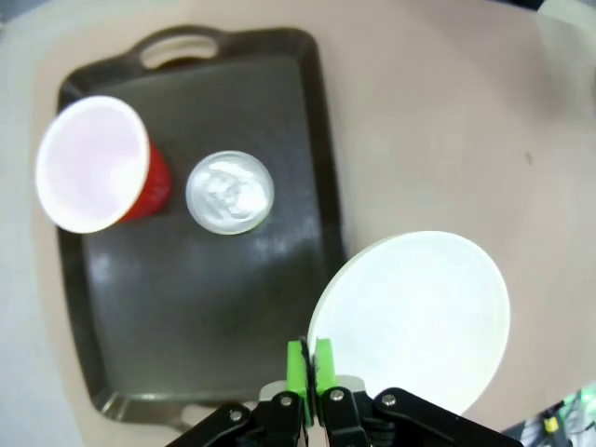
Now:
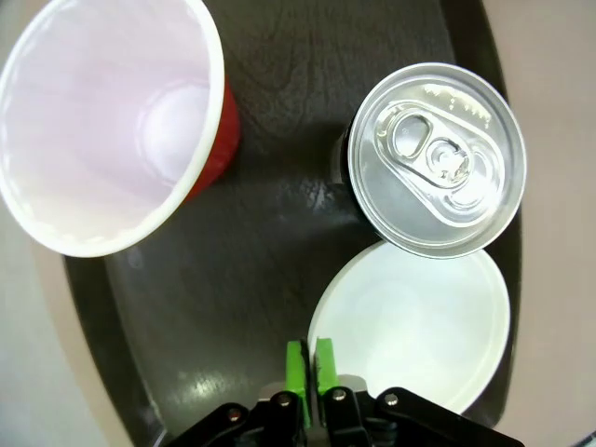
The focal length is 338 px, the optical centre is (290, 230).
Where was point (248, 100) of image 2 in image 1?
[178, 167]
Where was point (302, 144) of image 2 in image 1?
hidden
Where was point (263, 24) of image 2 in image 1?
[189, 120]
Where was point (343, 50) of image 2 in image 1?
[235, 136]
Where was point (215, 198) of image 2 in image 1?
[156, 226]
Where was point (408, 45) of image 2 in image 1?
[278, 129]
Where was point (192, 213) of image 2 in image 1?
[143, 234]
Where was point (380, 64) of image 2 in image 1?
[258, 144]
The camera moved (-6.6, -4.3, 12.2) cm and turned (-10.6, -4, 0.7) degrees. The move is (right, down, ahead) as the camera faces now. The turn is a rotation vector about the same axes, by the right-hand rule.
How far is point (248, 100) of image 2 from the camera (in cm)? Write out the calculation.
Match in image 1: (178, 167)
Lens distortion: too large to triangulate
Depth by eye ≈ 18.6 cm
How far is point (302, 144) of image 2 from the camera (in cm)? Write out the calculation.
Match in image 1: hidden, so can't triangulate
Depth by eye ≈ 19.1 cm
